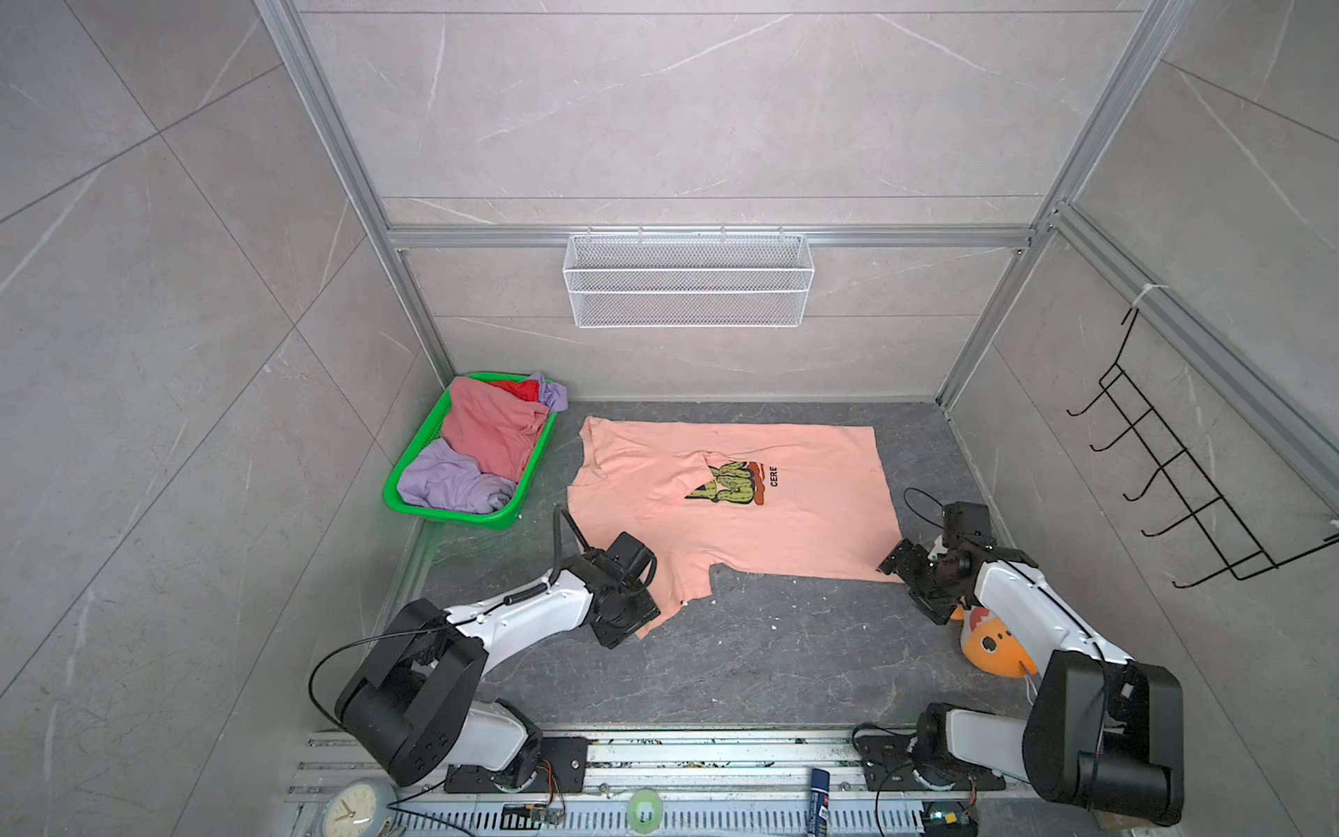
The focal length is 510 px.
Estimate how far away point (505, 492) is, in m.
0.994
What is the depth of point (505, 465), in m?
1.048
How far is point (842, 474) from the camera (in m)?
1.095
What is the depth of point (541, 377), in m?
1.117
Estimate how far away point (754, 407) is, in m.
1.223
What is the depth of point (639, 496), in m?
1.053
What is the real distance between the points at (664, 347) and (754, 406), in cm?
26.2
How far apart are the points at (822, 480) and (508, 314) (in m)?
0.754
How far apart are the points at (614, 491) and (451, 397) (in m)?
0.411
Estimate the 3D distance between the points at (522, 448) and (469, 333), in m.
0.298
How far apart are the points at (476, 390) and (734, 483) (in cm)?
58.2
